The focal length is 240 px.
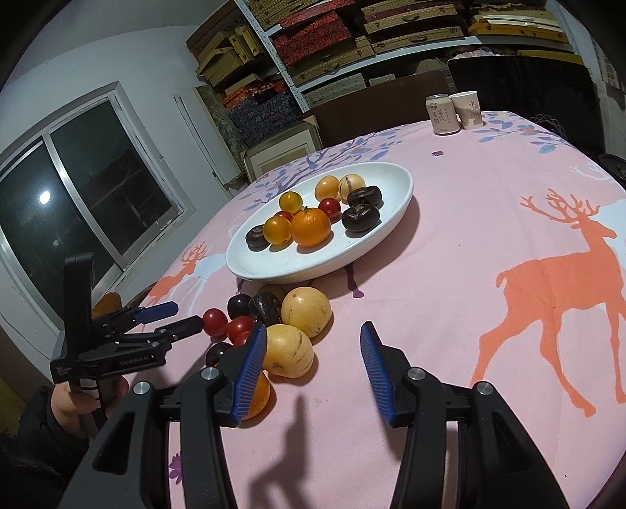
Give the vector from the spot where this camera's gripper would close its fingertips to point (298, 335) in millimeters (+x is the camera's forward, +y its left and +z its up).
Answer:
(27, 12, -9)

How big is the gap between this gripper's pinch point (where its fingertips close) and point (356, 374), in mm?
49

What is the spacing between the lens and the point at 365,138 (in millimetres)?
604

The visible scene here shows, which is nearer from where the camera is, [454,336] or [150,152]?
[454,336]

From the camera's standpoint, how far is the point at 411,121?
3.540ft

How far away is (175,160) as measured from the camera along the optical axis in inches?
49.95

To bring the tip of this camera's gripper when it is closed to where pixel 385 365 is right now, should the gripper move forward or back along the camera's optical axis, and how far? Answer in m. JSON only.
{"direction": "back", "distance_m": 0.046}

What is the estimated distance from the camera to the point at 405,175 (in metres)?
0.26

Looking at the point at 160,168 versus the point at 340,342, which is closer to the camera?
the point at 340,342

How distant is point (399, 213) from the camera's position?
202 millimetres

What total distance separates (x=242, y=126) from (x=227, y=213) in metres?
1.41

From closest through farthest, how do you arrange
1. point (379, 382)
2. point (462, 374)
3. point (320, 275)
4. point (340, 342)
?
point (379, 382), point (462, 374), point (340, 342), point (320, 275)

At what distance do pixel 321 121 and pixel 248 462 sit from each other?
155.3 cm

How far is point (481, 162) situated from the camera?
0.27 meters

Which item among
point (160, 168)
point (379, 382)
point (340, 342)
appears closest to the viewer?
point (379, 382)

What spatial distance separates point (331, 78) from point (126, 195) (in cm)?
143.0

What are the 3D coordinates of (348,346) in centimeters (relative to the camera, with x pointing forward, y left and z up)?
(17.0, -2.4, -5.8)

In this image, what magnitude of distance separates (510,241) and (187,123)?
5.992 ft

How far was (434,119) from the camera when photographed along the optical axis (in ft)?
1.35

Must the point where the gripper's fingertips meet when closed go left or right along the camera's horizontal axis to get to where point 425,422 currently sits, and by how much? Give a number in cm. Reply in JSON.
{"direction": "right", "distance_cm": 3.0}

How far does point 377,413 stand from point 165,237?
150.5 centimetres

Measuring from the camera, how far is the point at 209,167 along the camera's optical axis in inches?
58.20

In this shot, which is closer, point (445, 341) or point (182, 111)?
point (445, 341)

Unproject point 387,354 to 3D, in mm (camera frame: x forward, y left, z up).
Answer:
(90, -29, -35)

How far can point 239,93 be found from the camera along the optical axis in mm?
1394

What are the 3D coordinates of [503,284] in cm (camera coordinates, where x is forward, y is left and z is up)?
(13.8, -14.0, -1.3)

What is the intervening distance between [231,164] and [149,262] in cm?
93.6
